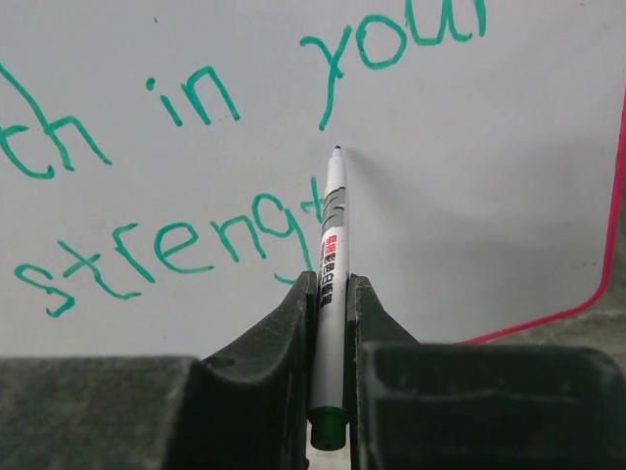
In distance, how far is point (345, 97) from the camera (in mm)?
194

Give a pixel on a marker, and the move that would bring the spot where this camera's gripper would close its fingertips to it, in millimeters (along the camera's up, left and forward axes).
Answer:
(333, 236), offset (17, 2, 1)

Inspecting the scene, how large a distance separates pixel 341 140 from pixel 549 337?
0.758 feet

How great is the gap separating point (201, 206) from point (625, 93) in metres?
0.224

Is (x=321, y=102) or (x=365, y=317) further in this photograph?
(x=321, y=102)

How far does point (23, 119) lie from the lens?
0.190m

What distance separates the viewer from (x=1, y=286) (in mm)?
233

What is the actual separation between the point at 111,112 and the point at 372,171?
0.120m

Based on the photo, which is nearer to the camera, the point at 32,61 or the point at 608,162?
the point at 32,61

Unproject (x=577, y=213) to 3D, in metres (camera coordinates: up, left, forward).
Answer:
(0.013, -0.159, 0.239)

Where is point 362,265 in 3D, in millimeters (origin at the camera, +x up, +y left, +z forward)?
(-18, -29, 247)

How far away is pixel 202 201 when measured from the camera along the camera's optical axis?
0.217m

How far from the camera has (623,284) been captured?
0.310 m

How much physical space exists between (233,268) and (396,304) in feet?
0.336

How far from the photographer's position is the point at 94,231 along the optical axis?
221 millimetres

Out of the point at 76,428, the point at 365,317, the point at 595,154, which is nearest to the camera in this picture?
the point at 76,428

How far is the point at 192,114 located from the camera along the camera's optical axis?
193mm

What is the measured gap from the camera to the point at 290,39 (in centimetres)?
17.9
